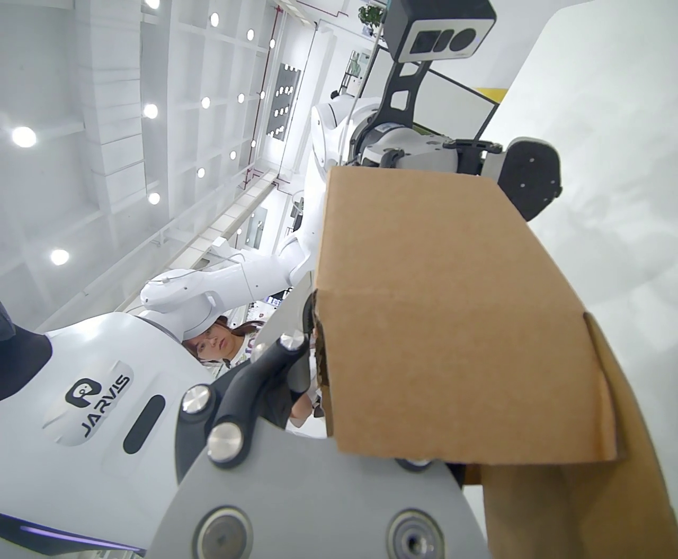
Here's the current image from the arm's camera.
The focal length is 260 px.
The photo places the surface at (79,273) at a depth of 3837 millimeters.
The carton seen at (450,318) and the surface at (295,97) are 7357 millimeters apart.
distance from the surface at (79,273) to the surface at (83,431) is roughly 5323 millimeters
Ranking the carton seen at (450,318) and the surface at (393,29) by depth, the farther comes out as the surface at (393,29).
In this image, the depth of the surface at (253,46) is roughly 5309 millimeters.
